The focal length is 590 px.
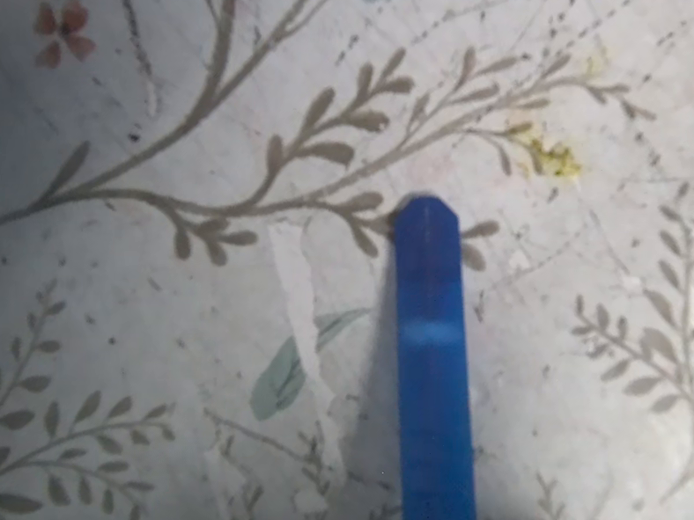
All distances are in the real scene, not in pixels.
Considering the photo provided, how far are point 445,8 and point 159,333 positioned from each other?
6.9cm

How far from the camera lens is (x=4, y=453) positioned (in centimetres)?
10.7

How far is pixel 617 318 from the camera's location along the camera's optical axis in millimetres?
94

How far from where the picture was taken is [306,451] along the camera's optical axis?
0.101 m

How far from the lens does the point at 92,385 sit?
0.345 feet

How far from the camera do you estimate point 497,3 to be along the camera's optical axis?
96mm

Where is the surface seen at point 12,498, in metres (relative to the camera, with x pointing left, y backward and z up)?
(0.054, -0.107, -0.037)

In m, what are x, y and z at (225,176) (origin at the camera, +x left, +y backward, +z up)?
(0.019, -0.102, 0.013)

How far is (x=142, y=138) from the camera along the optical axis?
0.339 feet

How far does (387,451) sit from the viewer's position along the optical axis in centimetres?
9.9

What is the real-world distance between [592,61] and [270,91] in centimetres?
5.3

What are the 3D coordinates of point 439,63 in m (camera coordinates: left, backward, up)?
(-0.016, -0.097, 0.030)

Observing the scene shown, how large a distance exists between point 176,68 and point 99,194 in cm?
2.3

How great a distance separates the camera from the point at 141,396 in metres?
0.104

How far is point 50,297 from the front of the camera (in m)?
0.106

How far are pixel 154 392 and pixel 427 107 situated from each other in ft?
0.207

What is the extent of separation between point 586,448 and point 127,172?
8.7cm
